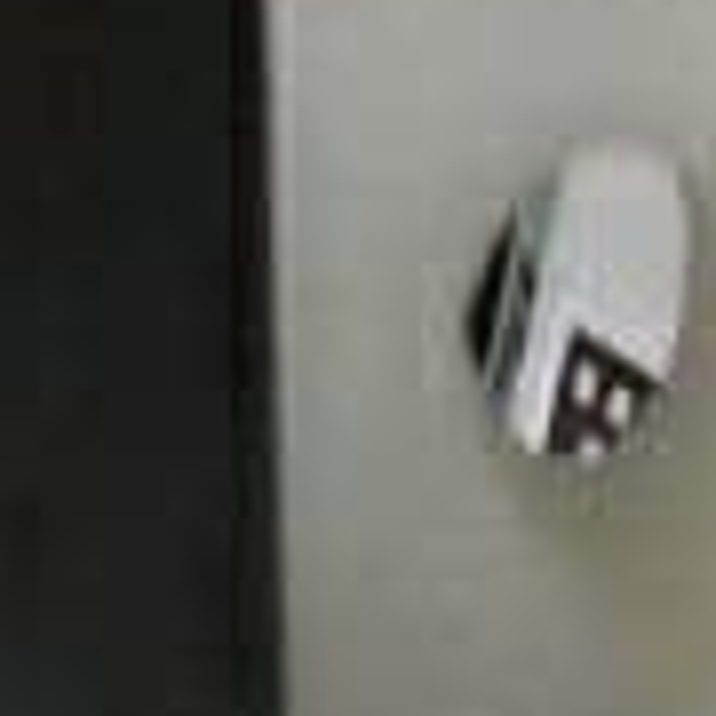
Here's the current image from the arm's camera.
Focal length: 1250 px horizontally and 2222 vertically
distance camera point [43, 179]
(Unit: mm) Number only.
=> 201
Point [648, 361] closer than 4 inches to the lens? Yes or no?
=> no
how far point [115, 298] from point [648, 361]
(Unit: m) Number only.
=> 0.09
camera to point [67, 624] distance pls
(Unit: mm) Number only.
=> 209
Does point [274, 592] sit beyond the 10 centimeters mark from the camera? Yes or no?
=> yes
